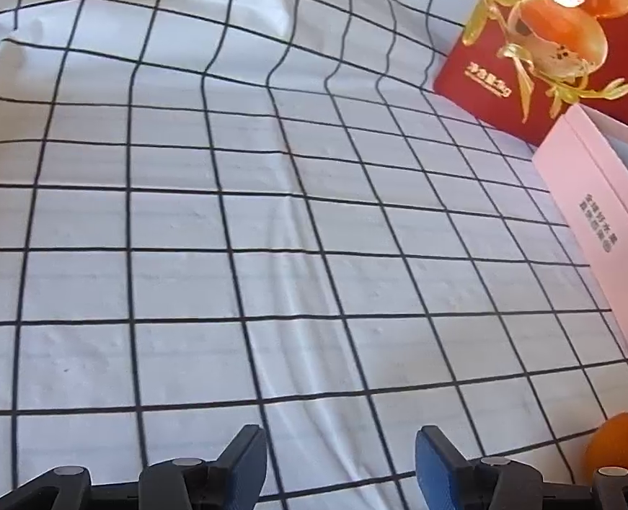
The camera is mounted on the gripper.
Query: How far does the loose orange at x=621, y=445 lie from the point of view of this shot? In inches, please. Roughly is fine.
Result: 8in
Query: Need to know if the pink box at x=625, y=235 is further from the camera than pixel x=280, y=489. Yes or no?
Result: yes
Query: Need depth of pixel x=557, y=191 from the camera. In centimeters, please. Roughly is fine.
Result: 39cm
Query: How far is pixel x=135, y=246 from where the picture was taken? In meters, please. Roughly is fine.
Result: 0.24m
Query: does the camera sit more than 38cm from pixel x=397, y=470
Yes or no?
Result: no
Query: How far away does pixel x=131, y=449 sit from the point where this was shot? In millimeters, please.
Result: 175mm
